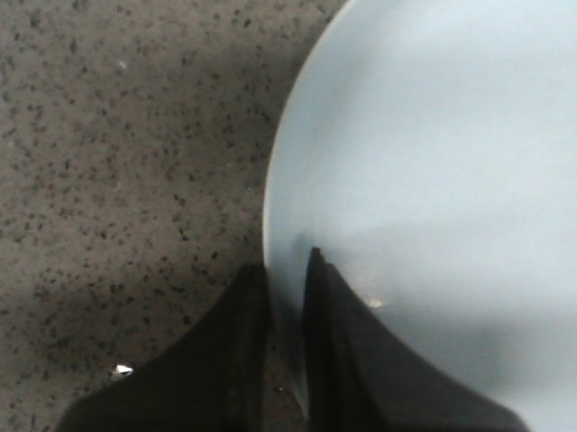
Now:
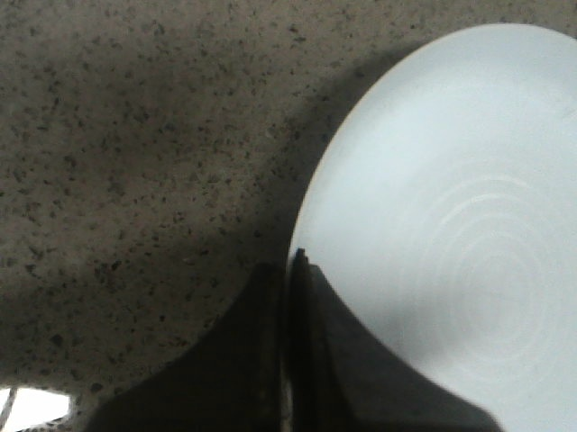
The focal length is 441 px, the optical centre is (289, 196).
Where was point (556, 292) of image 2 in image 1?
out of view
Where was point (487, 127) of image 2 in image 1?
out of view
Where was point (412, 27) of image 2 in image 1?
out of view
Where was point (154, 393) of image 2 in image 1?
on the gripper
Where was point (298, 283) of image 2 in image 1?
on the gripper
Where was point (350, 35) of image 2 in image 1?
out of view
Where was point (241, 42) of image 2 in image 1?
out of view
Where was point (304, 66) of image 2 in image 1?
out of view
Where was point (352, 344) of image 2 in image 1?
on the gripper
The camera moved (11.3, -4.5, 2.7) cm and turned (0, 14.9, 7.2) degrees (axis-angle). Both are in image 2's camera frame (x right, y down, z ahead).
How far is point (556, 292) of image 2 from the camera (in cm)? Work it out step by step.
Same point in image 1: out of view, so can't triangulate
Estimated depth ~ 18.0 cm
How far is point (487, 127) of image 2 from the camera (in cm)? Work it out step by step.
Same point in image 1: out of view, so can't triangulate
Estimated depth ~ 17.4 cm
